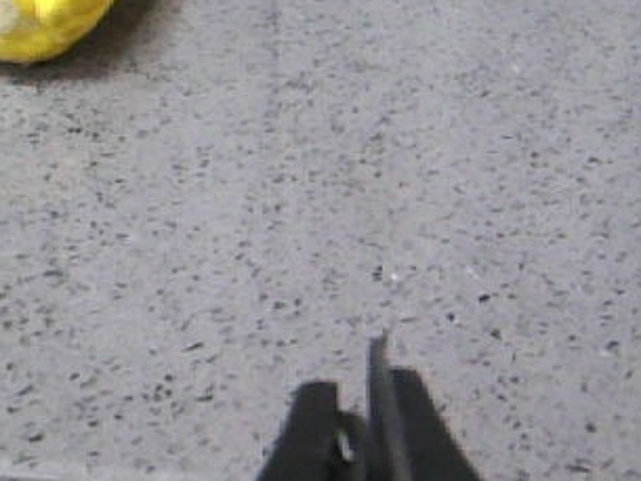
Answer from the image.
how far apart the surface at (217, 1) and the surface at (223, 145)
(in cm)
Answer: 9.1
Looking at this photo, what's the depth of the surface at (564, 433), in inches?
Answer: 7.6
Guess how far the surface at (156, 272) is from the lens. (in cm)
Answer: 22.6
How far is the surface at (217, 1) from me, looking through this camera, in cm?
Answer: 34.0
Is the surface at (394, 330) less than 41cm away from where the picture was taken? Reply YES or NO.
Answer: YES
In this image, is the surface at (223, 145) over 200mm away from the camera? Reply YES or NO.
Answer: YES
